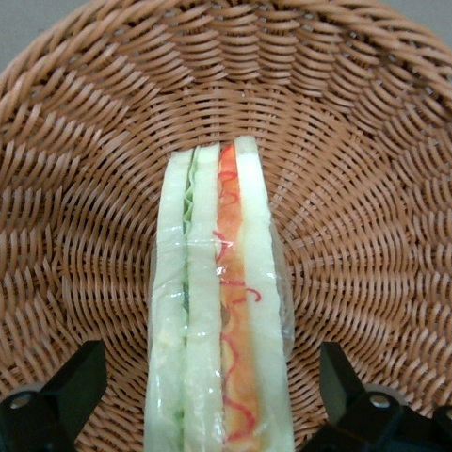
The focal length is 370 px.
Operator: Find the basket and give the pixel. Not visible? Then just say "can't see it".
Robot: (391,188)
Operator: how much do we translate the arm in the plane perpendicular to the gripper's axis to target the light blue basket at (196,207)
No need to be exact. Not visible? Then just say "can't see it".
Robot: can't see it
